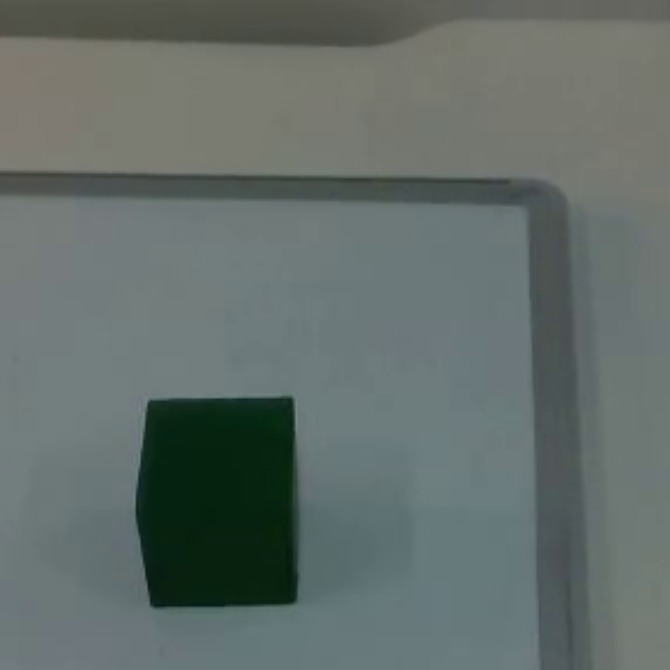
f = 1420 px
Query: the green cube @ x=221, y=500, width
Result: 4.9 cm
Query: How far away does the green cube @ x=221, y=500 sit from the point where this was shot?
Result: 43.4 cm
